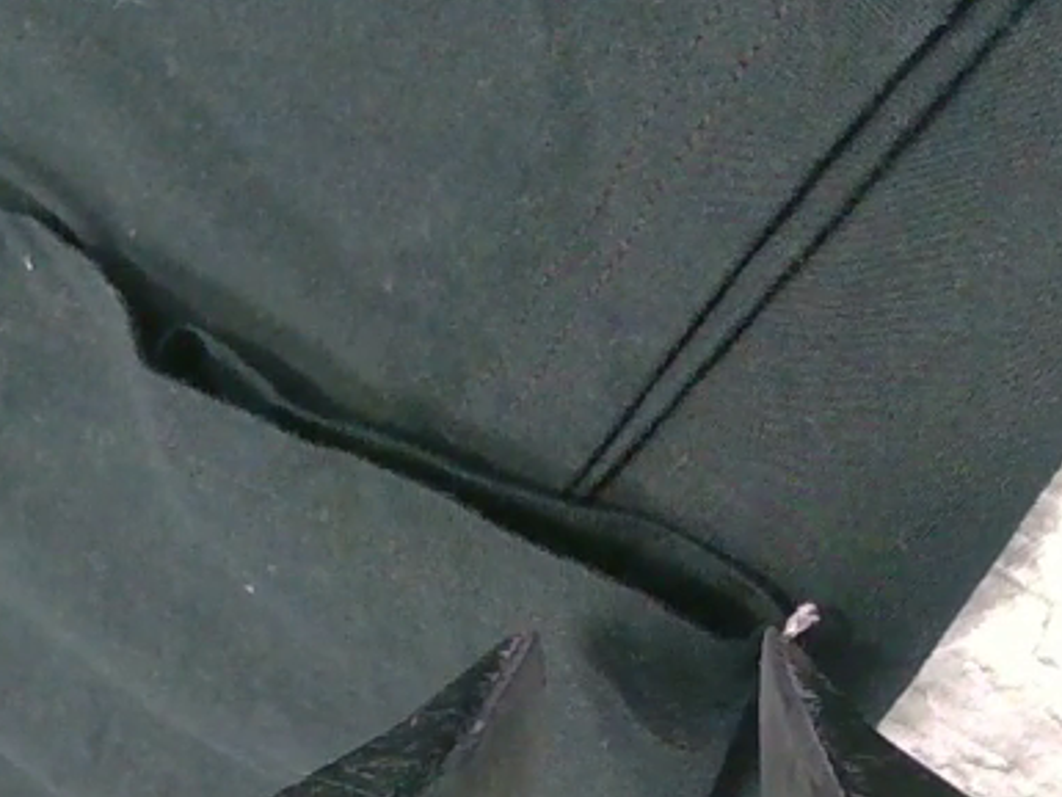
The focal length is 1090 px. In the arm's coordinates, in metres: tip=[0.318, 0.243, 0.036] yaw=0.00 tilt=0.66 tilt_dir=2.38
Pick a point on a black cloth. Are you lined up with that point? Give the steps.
Black cloth: at (329, 282)
Spot straight below the gripper: (715, 600)
Error right in the image ≈ -0.074 m
Error up in the image ≈ 0.041 m
Image right, in the arm's axes = (cos(yaw), sin(yaw)) = (cos(0.00), sin(0.00)) = (1.000, 0.000)
Image up, in the arm's axes = (-sin(yaw), cos(yaw)) = (0.000, 1.000)
Move = error right × image right + error up × image up = -0.074 × (1.000, 0.000) + 0.041 × (0.000, 1.000) = (-0.074, 0.041) m
Goal = tip + move = (0.318, 0.243) + (-0.074, 0.041) = (0.244, 0.284) m
Length of the move = √((-0.074)² + 0.041²) = 0.085 m
Lined up (within 0.02 m)? 0.085 ≥ 0.02, so no
